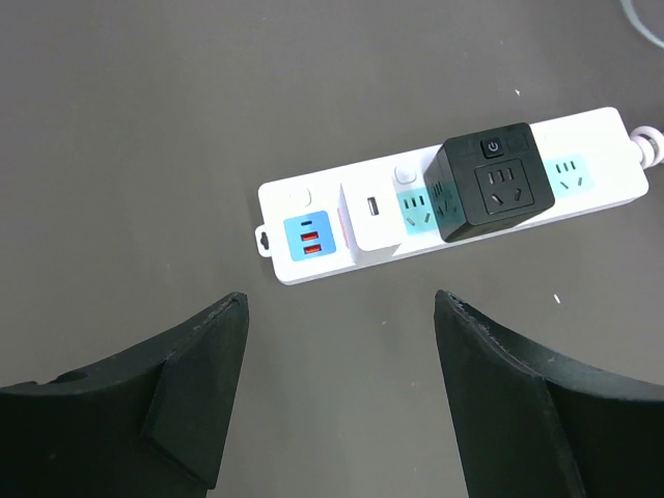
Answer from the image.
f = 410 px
- Operator question: is the black adapter cube near (494, 188) on the right of the gripper?
= yes
- How far is the black adapter cube near (494, 188) beyond where the jaws currently end, along the gripper axis (inches)? Just the number.
= 4.4
